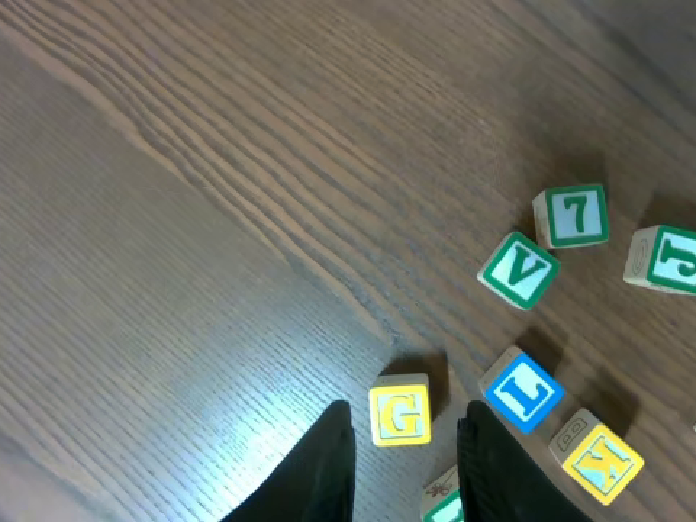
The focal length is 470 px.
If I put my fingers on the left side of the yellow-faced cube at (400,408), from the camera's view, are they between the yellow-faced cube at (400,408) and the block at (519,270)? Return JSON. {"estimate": "no"}
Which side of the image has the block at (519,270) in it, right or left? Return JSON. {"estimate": "right"}
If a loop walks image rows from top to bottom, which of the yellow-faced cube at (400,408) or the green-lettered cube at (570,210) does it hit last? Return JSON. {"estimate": "the yellow-faced cube"}
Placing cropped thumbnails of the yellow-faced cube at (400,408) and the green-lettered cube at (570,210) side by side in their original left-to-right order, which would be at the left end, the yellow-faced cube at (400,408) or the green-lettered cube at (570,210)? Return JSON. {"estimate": "the yellow-faced cube"}
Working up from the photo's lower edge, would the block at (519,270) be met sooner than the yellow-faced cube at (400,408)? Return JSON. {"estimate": "no"}
